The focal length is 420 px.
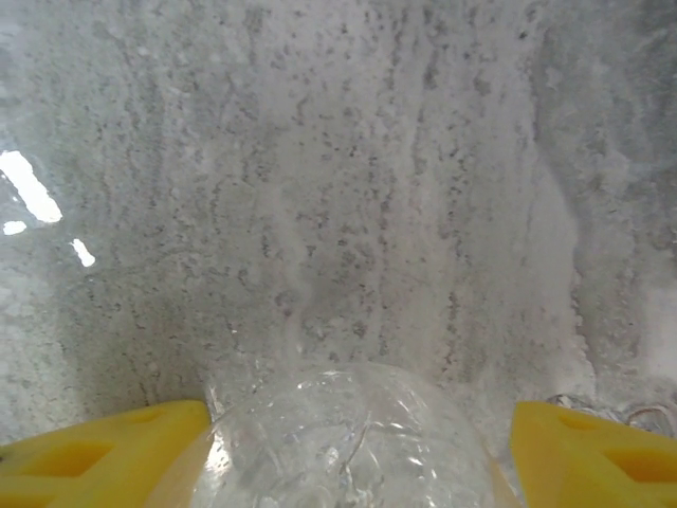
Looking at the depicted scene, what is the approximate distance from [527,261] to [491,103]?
3.6 cm

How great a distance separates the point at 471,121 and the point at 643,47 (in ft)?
0.122

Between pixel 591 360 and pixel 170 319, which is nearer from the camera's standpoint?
pixel 170 319

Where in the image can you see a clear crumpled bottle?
[349, 445]

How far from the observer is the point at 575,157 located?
0.086 metres

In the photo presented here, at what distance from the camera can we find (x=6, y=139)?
6.8 cm

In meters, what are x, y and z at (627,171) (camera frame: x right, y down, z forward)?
(0.062, -0.018, 0.089)

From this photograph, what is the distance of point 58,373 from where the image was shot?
0.272 ft

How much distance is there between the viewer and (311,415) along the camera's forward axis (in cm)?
9.3

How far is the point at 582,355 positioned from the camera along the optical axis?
10.4 cm

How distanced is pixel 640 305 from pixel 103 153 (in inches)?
4.83

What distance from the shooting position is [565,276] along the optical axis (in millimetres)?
95

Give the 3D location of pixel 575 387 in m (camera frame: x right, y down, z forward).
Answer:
(0.060, 0.035, 0.107)

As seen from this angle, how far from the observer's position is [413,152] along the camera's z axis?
3.16 inches

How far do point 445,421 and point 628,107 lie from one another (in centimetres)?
7.9

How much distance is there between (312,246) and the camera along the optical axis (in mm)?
83

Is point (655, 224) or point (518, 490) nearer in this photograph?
point (518, 490)
